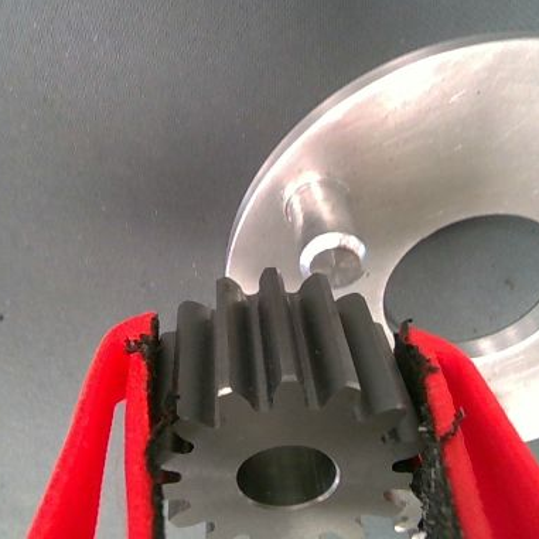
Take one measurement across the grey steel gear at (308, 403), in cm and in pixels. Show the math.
True size: about 3.5 cm
Edge pixels: (160, 403), (410, 403)
Size in the image = 410 - 160 = 250 px
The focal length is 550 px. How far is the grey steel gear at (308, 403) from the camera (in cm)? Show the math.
Depth = focal length * true size / size in the image = 550 * 3.5 / 250 = 7.7 cm
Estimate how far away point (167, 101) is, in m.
0.131
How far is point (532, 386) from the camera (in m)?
0.168
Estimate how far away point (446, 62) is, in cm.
12.0
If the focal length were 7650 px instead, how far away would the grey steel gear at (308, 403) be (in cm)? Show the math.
Depth = focal length * true size / size in the image = 7650 * 3.5 / 250 = 107.1 cm
